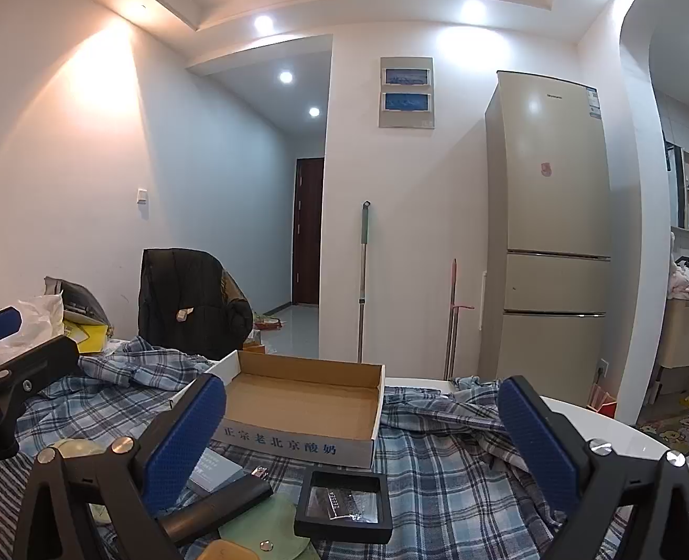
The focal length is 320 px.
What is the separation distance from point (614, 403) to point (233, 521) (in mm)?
1741

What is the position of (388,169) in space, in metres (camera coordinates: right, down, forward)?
(0.244, -0.625, 1.745)

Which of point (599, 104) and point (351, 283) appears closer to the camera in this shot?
point (599, 104)

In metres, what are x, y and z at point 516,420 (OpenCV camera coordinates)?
(0.055, 0.045, 0.086)

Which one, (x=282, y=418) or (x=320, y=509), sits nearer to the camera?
(x=320, y=509)

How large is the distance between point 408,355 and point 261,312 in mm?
2517

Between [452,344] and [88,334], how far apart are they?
4.842ft

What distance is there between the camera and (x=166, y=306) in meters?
1.495

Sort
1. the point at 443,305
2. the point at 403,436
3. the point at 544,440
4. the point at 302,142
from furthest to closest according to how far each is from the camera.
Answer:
the point at 302,142, the point at 443,305, the point at 403,436, the point at 544,440

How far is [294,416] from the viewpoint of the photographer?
389 mm

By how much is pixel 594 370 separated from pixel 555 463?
1.571 meters

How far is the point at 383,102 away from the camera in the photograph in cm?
170.5

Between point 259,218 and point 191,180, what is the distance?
132.9 centimetres

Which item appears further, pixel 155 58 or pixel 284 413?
pixel 155 58

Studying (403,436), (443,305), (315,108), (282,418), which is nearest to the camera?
(403,436)

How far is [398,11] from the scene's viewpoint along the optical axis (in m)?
1.514

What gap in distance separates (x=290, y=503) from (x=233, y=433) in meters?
0.115

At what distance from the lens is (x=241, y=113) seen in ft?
9.895

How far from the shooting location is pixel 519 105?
3.580 ft

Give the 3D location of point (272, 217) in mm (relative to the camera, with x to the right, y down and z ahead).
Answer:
(-938, -808, 4067)

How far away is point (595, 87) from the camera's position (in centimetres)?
126.0

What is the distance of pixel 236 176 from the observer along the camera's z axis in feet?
10.207

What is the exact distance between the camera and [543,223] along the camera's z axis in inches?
44.42
